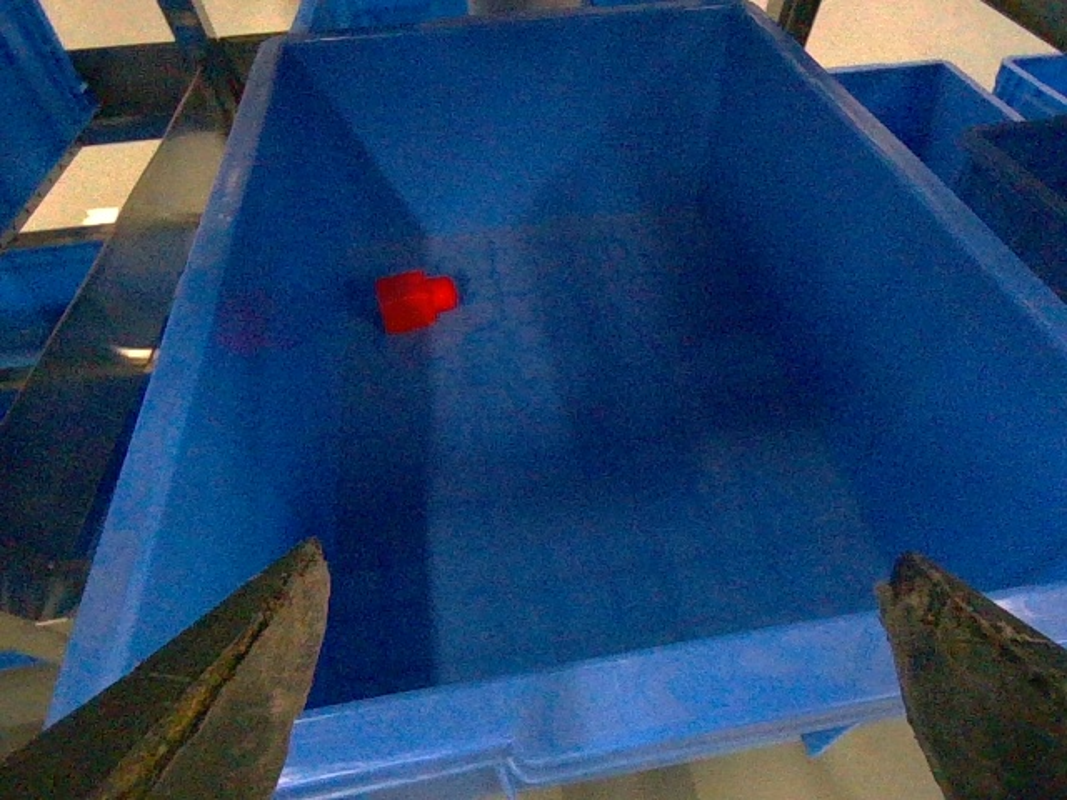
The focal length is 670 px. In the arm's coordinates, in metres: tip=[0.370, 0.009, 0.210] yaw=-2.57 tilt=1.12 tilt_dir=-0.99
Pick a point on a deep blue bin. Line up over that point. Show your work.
Deep blue bin: at (666, 700)
Going straight down, the gripper lands at: (589, 680)
Error right in the image ≈ 0.018 m
Error up in the image ≈ -0.005 m
Image right, in the arm's axes = (cos(yaw), sin(yaw)) = (cos(-2.57), sin(-2.57)) = (-0.841, -0.541)
Image up, in the arm's axes = (-sin(yaw), cos(yaw)) = (0.541, -0.841)
Move = error right · image right + error up · image up = 0.018 · (-0.841, -0.541) + (-0.005) · (0.541, -0.841) = (-0.018, -0.006) m
Target = tip + move = (0.370, 0.009) + (-0.018, -0.006) = (0.352, 0.003) m
Distance to move = √((-0.018)² + (-0.006)²) = 0.019 m
Lined up already (within 0.02 m)? 0.019 < 0.02, so yes
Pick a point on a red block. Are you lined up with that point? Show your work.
Red block: at (414, 302)
Going straight down, the gripper lands at: (589, 680)
Error right in the image ≈ -0.120 m
Error up in the image ≈ 0.309 m
Image right, in the arm's axes = (cos(yaw), sin(yaw)) = (cos(-2.57), sin(-2.57)) = (-0.841, -0.541)
Image up, in the arm's axes = (-sin(yaw), cos(yaw)) = (0.541, -0.841)
Move = error right · image right + error up · image up = -0.120 · (-0.841, -0.541) + 0.309 · (0.541, -0.841) = (0.268, -0.195) m
Target = tip + move = (0.370, 0.009) + (0.268, -0.195) = (0.638, -0.186) m
Distance to move = √(0.268² + (-0.195)²) = 0.331 m
Lined up (within 0.02 m)? 0.331 ≥ 0.02, so no
